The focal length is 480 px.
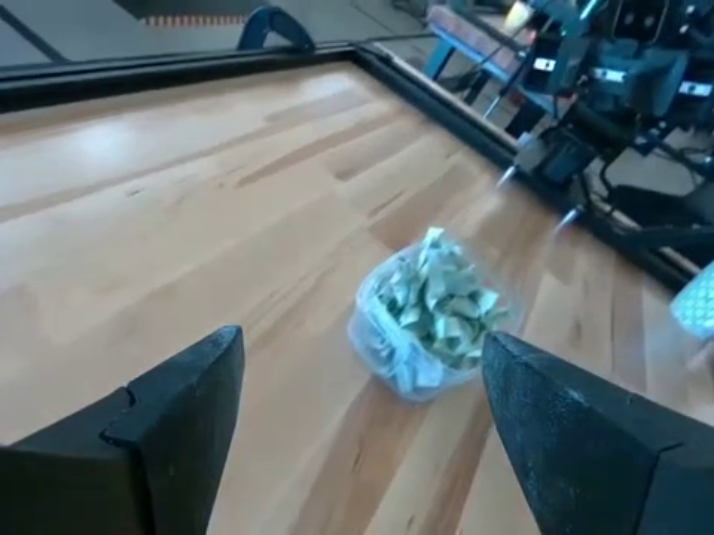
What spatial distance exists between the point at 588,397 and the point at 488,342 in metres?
0.032

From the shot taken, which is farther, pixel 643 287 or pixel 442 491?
pixel 643 287

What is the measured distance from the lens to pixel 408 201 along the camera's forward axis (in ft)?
1.729

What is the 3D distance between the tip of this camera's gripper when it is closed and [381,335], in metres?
0.204

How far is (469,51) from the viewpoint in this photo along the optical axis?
5.453 ft

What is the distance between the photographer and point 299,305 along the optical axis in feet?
1.106

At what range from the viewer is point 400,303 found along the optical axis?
1.095ft

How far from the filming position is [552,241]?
639mm

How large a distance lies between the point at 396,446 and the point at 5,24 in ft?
8.015

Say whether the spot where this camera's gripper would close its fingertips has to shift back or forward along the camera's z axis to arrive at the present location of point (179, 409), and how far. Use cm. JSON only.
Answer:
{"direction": "back", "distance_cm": 4.1}

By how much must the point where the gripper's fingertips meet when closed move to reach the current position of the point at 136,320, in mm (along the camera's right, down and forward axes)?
(-129, 10, 156)

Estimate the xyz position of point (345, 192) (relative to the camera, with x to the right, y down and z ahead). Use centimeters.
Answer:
(-1.2, -7.4, 47.7)

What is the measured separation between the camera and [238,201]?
1.269 ft

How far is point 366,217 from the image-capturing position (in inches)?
18.16

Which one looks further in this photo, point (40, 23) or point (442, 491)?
point (40, 23)

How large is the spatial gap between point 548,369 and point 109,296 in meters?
0.253

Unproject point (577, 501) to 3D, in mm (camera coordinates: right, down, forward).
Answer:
(34, 37, 77)

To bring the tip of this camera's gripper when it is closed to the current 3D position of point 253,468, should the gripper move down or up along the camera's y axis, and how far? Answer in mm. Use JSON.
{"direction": "down", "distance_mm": 82}

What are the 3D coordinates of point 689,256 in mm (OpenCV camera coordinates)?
(480, -16, 724)

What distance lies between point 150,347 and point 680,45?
58.9cm

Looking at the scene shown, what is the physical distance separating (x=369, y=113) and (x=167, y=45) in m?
2.239

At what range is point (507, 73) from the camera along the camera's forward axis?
1619 mm

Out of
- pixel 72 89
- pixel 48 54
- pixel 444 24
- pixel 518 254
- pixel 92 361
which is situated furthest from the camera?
pixel 48 54

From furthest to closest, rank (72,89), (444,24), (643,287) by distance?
(444,24) > (643,287) > (72,89)

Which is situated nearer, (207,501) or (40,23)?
(207,501)

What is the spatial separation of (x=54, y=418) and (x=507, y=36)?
187.8 centimetres

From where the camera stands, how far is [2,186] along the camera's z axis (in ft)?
0.933
